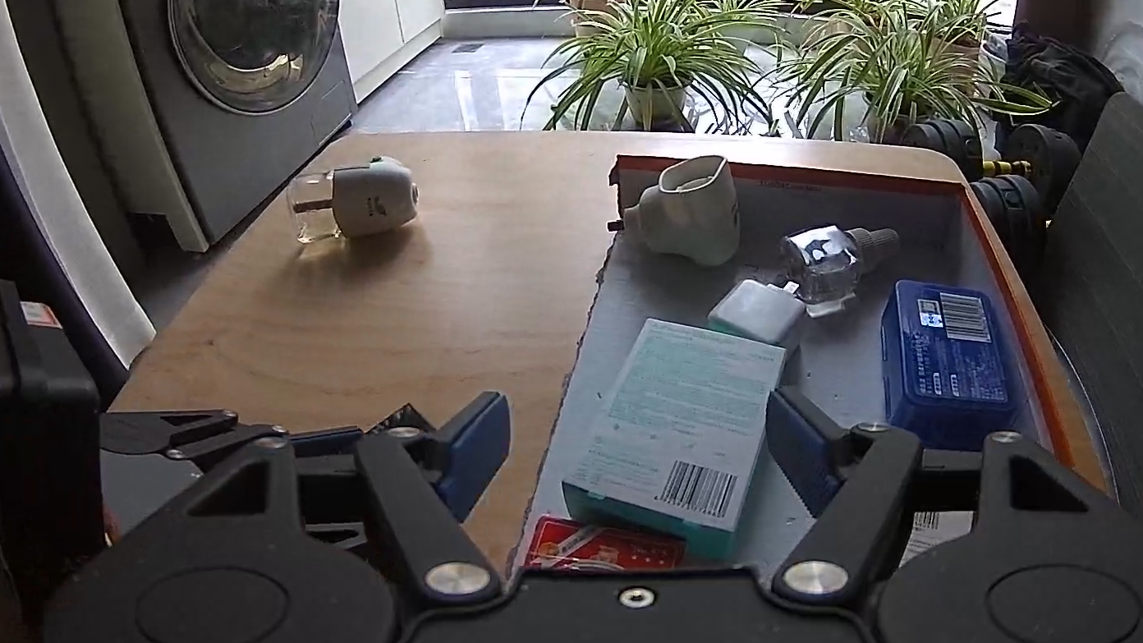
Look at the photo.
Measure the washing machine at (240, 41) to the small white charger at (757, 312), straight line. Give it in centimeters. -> It's about 114.0cm.
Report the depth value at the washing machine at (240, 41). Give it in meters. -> 0.948m, roughly.
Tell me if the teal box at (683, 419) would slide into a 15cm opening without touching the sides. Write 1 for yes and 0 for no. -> 1
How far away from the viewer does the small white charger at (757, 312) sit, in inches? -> 11.7in or so.
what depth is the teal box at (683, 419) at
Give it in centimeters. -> Estimated at 24.4cm.
